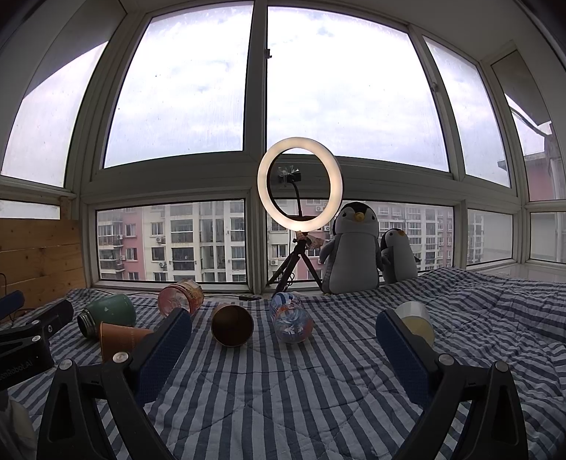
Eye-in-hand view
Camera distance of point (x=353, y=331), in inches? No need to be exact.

Roughly 15 inches from the viewpoint.

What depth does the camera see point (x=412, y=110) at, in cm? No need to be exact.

Approximately 84 centimetres.

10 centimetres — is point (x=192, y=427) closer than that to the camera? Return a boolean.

false

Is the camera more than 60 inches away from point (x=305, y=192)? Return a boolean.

false

